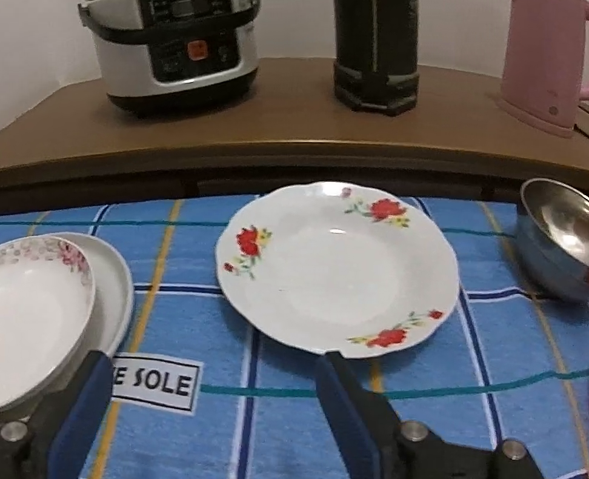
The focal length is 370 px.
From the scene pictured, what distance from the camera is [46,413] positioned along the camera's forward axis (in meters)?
0.067

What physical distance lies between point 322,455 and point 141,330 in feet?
0.480

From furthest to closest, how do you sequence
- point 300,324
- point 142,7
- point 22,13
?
point 22,13 > point 142,7 > point 300,324

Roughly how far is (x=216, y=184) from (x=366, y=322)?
22.3 cm

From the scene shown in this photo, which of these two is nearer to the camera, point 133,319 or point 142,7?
point 133,319

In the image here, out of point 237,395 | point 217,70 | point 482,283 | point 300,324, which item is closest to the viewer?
point 237,395

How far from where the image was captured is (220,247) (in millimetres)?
262

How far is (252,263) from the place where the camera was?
0.890ft

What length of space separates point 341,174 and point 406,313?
184mm

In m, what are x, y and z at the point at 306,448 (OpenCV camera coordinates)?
(0.011, 0.113, 0.181)

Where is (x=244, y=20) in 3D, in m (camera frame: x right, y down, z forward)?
(-0.045, -0.256, 0.379)

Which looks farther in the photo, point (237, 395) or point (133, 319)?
point (133, 319)

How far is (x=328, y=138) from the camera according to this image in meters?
0.365

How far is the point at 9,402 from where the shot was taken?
5.77 inches

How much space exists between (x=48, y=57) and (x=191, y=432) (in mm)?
769

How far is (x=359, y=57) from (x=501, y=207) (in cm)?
22.8

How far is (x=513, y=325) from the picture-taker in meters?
0.247

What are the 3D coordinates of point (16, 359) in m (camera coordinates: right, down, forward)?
(-0.197, 0.086, 0.202)

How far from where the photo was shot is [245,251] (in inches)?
10.83

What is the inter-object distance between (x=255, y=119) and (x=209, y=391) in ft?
0.987

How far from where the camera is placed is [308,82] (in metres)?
0.523

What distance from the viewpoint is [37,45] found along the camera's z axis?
1.752 ft

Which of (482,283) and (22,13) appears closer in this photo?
(482,283)
